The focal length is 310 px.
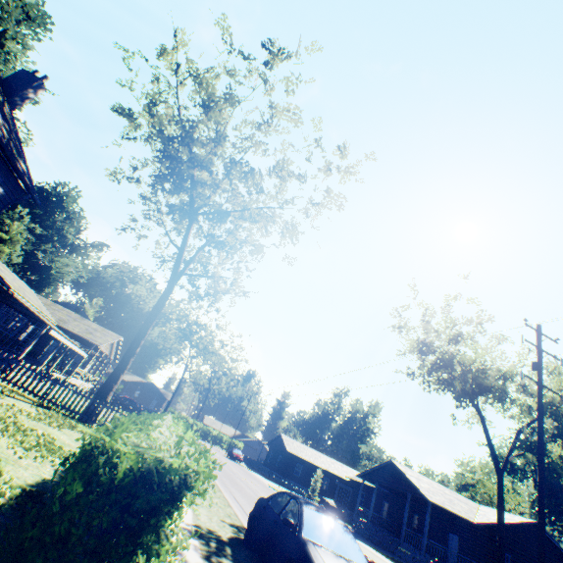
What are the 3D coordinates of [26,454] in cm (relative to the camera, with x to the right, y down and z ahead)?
(-577, 390, 742)

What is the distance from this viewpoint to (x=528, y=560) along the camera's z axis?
26.1m

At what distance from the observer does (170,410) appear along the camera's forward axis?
7639cm

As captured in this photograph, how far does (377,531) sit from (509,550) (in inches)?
411

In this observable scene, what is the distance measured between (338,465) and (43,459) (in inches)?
2247

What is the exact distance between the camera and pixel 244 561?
7110mm

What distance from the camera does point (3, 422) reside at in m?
9.25

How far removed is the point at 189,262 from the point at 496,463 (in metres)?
25.1

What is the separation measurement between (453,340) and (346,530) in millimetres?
20038

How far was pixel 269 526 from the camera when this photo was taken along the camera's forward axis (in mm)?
7524

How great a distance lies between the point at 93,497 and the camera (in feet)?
9.10

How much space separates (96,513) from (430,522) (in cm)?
3804

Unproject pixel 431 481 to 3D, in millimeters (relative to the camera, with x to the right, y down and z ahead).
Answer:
(14466, 19094, 30623)

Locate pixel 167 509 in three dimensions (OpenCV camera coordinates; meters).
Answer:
(-1.06, 2.10, 3.02)

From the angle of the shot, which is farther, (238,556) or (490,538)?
(490,538)

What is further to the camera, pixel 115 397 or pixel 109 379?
pixel 115 397

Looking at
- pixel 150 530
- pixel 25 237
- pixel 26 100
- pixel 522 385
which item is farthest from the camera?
pixel 25 237

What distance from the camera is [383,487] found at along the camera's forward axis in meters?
34.5

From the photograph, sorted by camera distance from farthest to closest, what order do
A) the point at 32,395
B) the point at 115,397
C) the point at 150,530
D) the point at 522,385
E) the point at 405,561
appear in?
the point at 115,397, the point at 405,561, the point at 522,385, the point at 32,395, the point at 150,530

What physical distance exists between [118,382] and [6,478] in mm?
12678

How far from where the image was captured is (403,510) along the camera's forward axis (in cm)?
3368

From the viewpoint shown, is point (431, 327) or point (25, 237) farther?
point (25, 237)

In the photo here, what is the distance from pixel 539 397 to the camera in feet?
43.5
